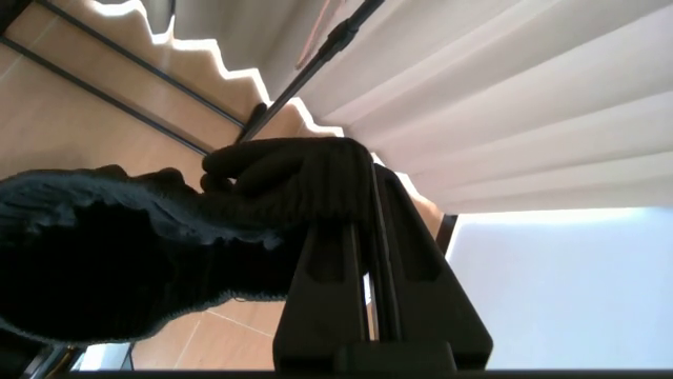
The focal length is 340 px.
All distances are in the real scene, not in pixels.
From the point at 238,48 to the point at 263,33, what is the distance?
0.17 meters

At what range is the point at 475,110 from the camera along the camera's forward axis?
36.24 inches

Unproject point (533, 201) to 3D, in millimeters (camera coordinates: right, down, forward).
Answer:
(714, 45, 1239)

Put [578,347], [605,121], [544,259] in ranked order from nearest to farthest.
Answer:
[605,121]
[578,347]
[544,259]

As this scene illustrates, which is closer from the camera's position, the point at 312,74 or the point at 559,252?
the point at 312,74

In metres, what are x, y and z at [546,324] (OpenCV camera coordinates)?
(0.653, 0.422, 1.061)

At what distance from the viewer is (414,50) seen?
0.83m

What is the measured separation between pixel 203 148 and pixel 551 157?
1.11 m

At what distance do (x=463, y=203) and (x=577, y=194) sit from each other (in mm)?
465

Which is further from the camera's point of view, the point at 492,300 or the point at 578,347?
the point at 492,300

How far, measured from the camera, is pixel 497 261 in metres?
1.33

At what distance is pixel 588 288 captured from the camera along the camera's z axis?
1014mm

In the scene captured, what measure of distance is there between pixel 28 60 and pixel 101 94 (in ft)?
0.66

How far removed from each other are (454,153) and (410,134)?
6.44 inches

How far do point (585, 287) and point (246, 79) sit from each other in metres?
1.34

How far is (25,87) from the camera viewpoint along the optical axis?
1.00m

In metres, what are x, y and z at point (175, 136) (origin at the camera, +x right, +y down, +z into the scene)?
(-0.554, -0.181, 1.170)

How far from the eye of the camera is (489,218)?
4.821ft

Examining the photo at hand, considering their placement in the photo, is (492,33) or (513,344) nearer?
(492,33)

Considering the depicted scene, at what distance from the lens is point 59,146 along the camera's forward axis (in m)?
1.02

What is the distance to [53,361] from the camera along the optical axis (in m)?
0.81

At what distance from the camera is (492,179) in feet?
4.02

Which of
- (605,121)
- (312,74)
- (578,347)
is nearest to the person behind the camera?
(312,74)
